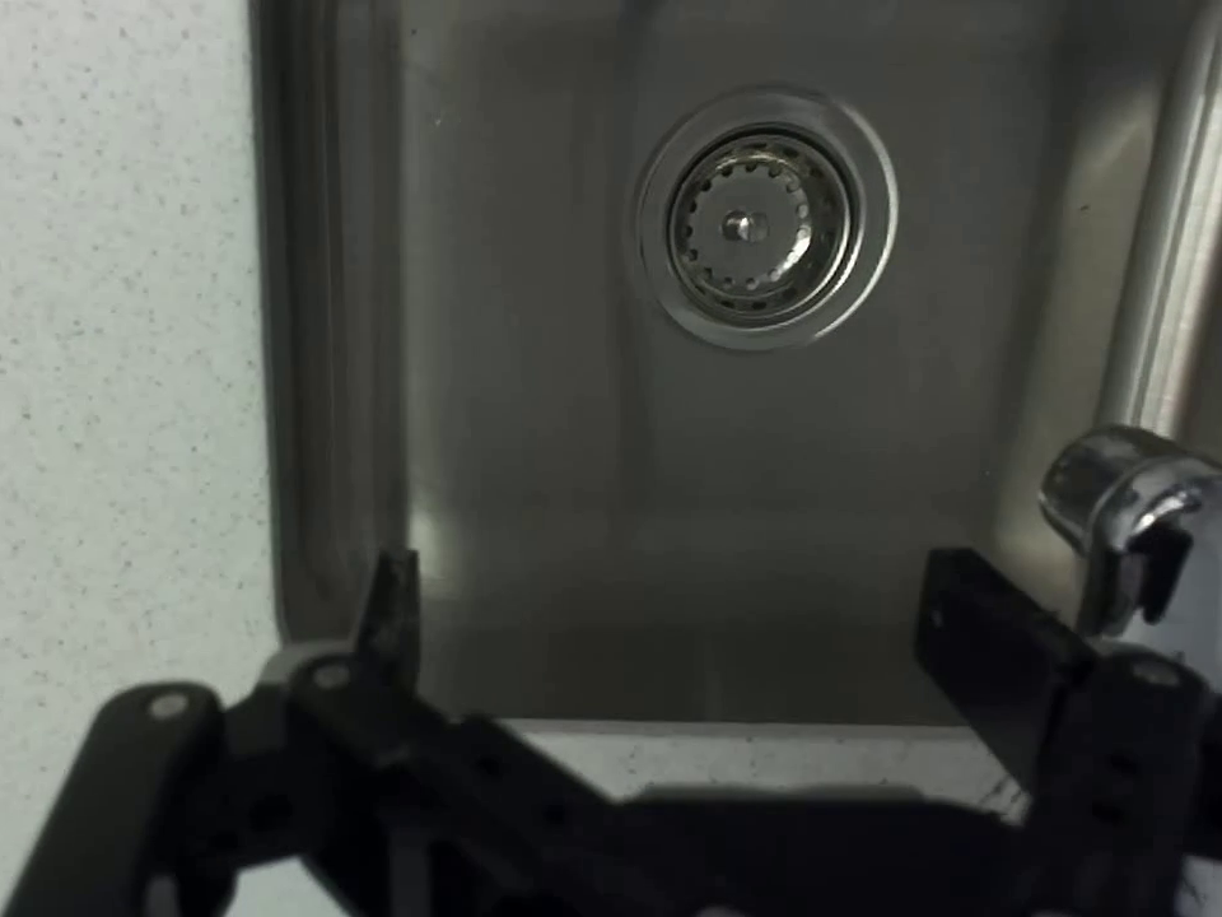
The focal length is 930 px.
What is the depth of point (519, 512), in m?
0.453
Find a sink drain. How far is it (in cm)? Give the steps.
Pixel: (766, 189)
Edge pixels: (739, 348), (790, 92)
Apparent size = sqrt((790 - 739)^2 + (348 - 92)^2) = 261 px
True size ≈ 11.2 cm
Depth = focal length * true size / apparent size = 930 * 11.2 / 261 = 39.9 cm
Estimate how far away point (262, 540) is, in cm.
29.8
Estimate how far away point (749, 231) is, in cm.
43.1
